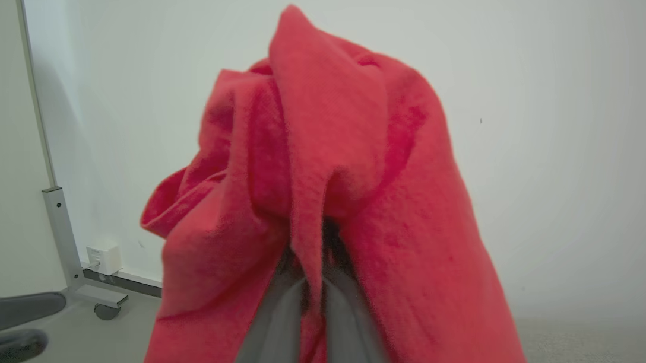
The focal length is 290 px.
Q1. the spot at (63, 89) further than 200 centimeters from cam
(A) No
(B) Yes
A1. A

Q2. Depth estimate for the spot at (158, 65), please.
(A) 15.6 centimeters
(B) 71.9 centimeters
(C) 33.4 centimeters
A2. B

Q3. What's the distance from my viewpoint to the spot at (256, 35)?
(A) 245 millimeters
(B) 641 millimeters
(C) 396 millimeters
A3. B

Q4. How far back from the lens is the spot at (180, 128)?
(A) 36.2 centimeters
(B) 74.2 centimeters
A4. B

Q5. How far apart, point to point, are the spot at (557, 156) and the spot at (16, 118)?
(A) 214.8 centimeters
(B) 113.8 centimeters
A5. B

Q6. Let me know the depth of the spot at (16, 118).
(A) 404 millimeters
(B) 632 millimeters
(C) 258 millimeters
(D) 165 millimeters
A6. B

